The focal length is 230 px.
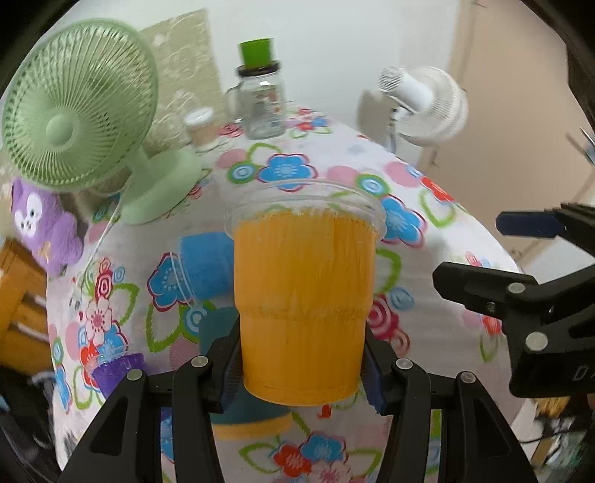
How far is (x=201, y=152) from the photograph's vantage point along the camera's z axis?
14.68 inches

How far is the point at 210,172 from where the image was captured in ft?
1.114

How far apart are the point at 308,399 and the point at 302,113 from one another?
0.508 m

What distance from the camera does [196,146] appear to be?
1.207 feet

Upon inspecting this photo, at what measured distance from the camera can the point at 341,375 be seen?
7.6cm

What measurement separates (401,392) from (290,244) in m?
0.066

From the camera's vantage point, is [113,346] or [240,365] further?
[113,346]

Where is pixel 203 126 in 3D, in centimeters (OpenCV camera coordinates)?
(-16.9, -23.4, 33.1)

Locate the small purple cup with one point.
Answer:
(115, 373)

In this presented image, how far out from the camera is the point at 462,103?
16.15 inches

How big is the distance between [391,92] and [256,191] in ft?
1.603

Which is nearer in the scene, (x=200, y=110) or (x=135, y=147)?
(x=135, y=147)

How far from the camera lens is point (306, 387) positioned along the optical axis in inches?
2.88

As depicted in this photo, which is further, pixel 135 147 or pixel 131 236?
pixel 131 236

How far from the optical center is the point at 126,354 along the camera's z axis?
204 millimetres

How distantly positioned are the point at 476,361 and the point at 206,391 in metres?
0.270

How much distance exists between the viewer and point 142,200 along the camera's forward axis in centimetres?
29.7

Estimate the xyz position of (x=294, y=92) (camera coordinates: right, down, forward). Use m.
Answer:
(-0.013, -0.419, 0.466)
